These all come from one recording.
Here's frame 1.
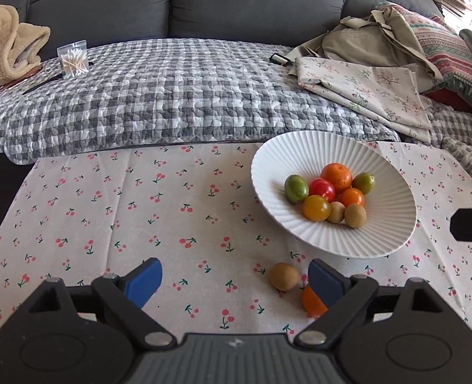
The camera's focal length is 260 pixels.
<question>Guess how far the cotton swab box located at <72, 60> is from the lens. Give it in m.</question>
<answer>0.452 metres</answer>
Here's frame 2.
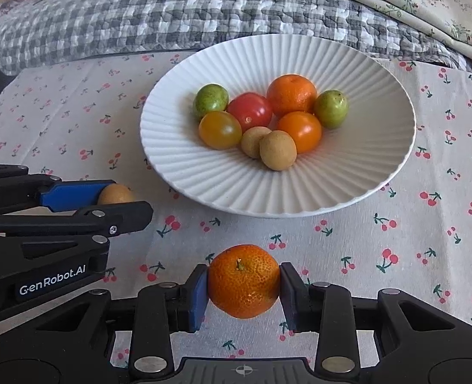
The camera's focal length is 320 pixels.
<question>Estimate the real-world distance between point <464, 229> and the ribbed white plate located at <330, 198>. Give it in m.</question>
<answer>0.119 metres</answer>
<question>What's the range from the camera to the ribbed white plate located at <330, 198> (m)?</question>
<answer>0.185 metres</answer>
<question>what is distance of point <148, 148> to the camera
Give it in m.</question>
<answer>0.221 metres</answer>
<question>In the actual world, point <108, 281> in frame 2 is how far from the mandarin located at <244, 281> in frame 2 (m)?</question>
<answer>0.129 metres</answer>
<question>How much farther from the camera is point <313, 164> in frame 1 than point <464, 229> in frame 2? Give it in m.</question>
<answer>0.158 metres</answer>
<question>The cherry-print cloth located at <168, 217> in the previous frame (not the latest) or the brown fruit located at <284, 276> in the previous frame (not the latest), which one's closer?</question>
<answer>The brown fruit</answer>
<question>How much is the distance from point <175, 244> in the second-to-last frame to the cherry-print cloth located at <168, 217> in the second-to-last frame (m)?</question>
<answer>0.039 metres</answer>
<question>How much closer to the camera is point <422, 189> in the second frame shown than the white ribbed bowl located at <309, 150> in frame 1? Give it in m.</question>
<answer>0.139 metres</answer>
